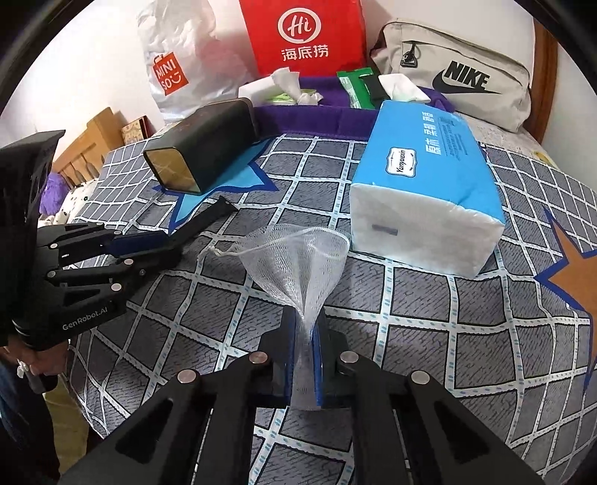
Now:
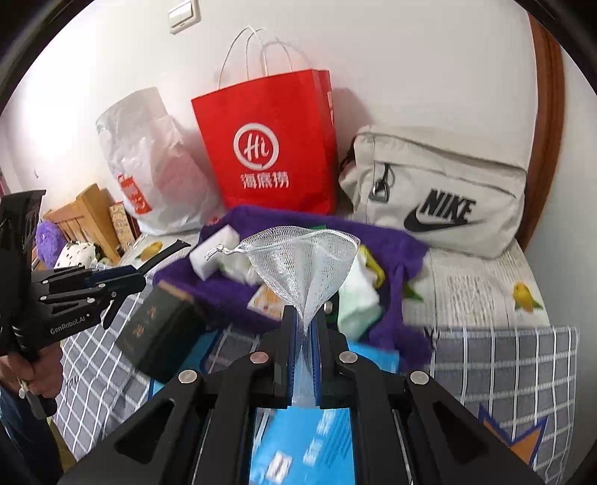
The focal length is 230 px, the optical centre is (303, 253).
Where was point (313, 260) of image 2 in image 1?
moved
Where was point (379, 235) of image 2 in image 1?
hidden
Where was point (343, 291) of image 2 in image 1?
[398, 92]
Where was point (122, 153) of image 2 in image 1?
[164, 35]
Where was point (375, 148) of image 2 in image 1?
[402, 33]
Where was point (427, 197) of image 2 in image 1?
[449, 66]
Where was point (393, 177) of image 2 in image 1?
[419, 52]
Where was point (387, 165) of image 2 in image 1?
[413, 43]
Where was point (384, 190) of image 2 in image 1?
[413, 59]
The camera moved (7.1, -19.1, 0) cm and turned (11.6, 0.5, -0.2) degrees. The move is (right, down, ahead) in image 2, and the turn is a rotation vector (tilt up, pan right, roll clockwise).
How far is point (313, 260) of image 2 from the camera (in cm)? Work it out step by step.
Same point in image 1: it moved, so can't triangulate
Depth ≈ 12.2 cm
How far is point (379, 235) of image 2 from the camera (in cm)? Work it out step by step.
Same point in image 1: hidden, so can't triangulate
Depth ≈ 34.6 cm
